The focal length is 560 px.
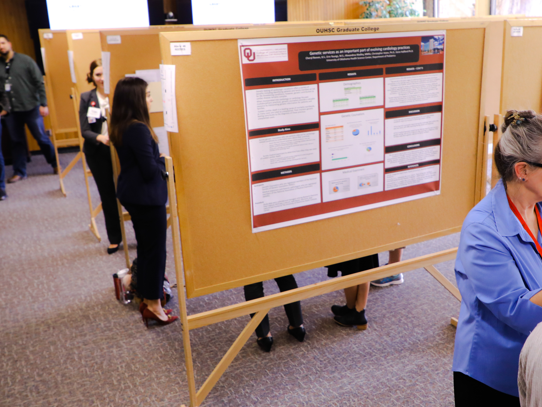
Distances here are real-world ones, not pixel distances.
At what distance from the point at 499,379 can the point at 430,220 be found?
1.41 m

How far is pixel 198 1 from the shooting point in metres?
11.5

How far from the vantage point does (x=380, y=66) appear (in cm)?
253

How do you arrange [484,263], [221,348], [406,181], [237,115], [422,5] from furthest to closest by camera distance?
[422,5], [221,348], [406,181], [237,115], [484,263]

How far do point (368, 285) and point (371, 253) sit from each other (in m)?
0.97

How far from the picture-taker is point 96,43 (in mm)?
6643

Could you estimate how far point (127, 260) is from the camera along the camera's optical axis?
451 cm

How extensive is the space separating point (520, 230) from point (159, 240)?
2.63m

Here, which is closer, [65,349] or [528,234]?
[528,234]

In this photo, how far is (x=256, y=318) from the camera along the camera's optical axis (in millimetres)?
2557

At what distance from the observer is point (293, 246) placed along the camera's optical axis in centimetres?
259

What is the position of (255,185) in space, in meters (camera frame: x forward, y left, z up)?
(2.43, 0.06, 0.08)

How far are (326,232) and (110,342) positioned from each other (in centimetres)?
180

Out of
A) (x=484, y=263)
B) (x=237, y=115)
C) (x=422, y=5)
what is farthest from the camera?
(x=422, y=5)

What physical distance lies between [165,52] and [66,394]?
199 cm

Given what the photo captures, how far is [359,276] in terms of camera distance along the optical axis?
273 centimetres

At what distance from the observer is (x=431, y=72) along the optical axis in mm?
2657

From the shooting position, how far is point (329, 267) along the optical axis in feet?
11.8

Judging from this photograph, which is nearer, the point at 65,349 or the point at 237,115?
the point at 237,115

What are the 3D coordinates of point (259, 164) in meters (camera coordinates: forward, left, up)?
(2.41, 0.04, 0.17)

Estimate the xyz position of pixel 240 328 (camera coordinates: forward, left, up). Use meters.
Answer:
(3.74, 0.19, -0.83)

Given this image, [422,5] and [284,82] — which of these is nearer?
[284,82]

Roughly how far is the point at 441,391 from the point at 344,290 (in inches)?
44.1
